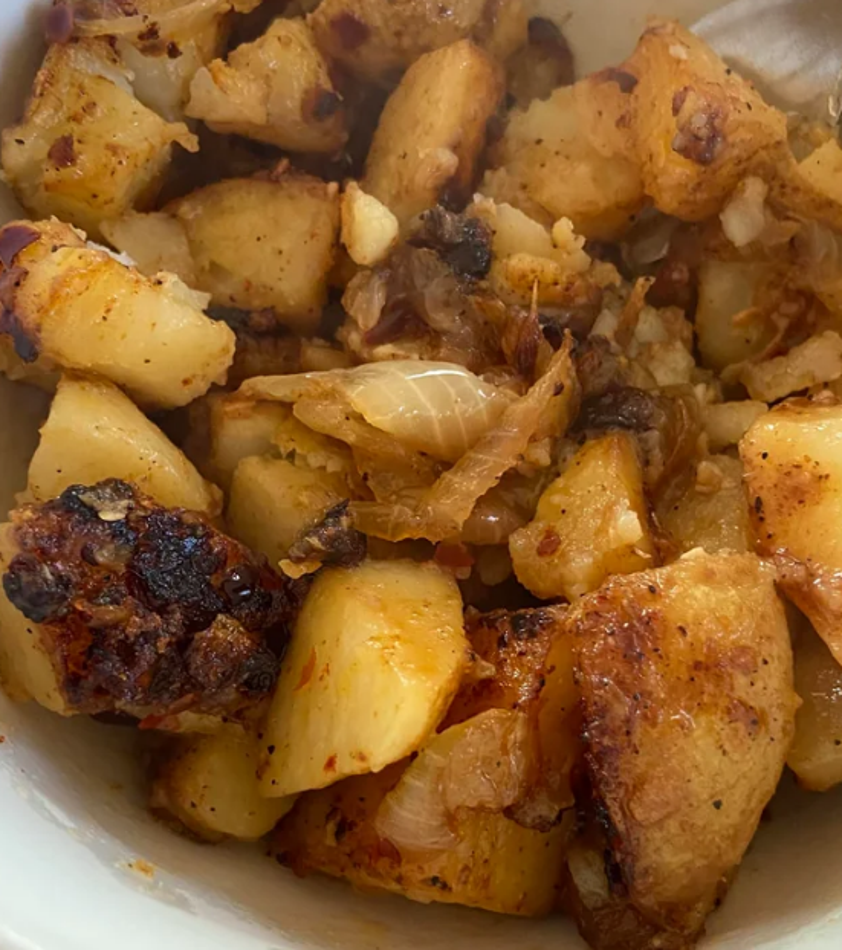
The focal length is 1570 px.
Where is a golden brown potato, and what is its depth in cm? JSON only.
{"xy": [427, 833], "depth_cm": 20.9}
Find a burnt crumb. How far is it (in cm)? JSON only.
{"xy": [456, 242], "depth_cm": 24.6}
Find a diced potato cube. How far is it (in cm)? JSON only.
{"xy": [362, 674], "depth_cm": 20.7}
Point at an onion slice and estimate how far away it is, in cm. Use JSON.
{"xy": [456, 781], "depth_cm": 20.8}
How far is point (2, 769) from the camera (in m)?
0.204
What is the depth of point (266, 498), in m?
0.232
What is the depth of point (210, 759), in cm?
22.5
